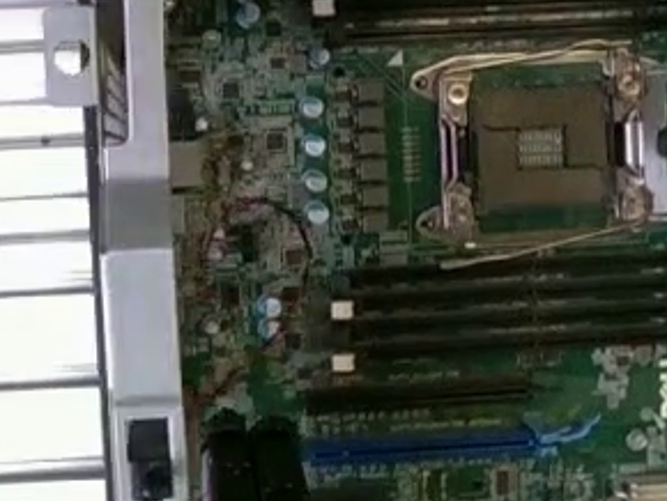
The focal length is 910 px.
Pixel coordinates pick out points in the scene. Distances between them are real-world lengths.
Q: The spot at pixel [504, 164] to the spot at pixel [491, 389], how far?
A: 9.0 centimetres.
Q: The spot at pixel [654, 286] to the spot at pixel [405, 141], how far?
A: 11.5 centimetres.
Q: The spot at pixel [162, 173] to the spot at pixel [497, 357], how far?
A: 20.3 centimetres.
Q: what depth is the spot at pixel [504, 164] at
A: 37.3 centimetres.
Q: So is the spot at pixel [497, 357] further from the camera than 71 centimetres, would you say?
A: No.
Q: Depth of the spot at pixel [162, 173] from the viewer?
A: 21.8 centimetres.
